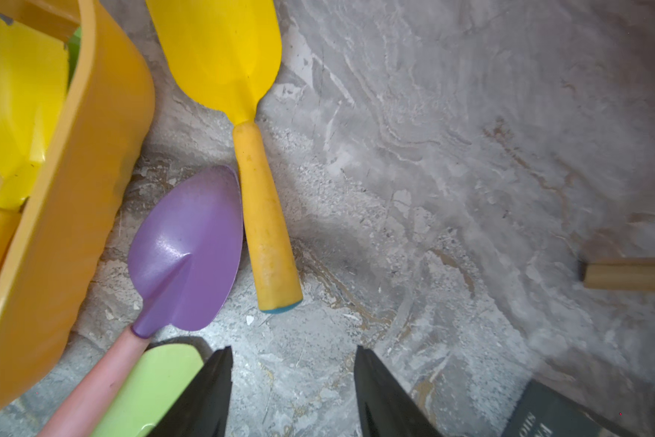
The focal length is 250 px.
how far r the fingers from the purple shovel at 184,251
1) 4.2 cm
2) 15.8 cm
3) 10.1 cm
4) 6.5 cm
3)
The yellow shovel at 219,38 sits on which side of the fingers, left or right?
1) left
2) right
1)
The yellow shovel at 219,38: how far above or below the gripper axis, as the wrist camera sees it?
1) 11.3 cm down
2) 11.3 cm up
2)
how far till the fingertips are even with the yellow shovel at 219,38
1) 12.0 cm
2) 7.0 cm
1)
